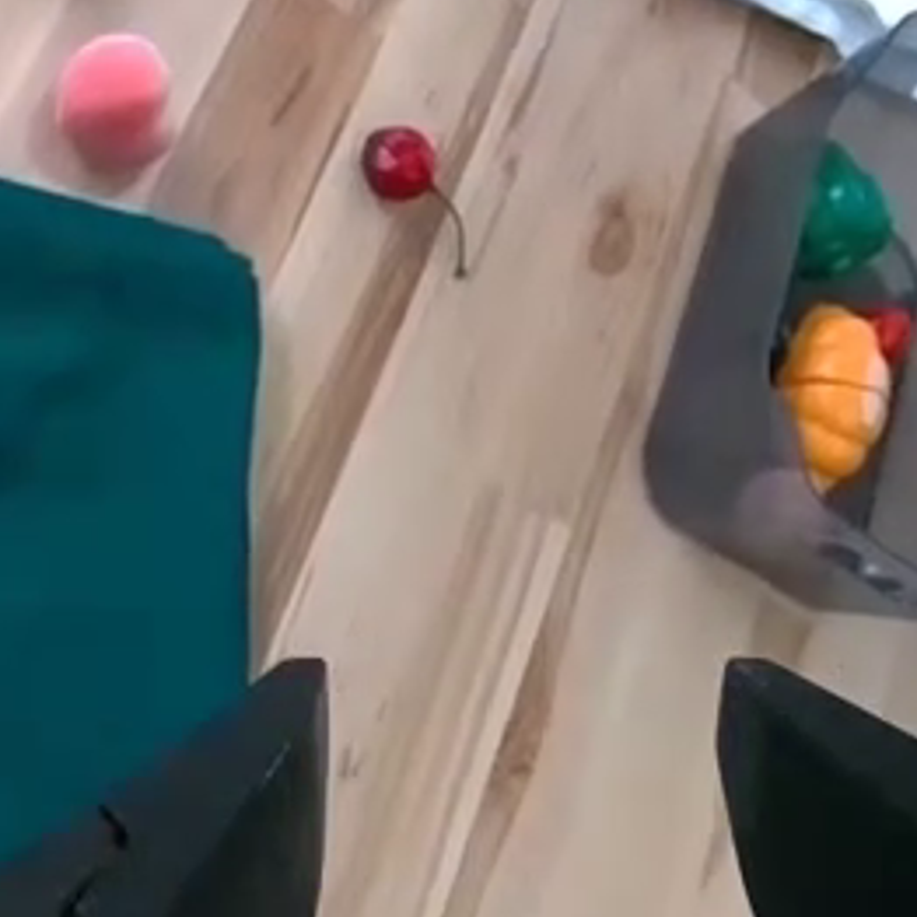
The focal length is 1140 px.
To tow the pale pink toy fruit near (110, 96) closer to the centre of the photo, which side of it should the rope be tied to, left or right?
right
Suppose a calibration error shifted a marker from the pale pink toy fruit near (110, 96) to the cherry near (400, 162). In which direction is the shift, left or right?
right
